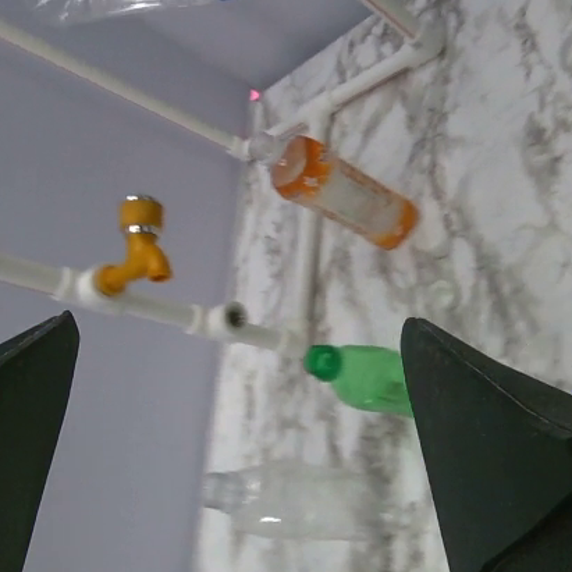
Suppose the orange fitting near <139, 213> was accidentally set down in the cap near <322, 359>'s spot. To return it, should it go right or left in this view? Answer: left
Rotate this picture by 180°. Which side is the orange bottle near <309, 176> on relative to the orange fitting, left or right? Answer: left
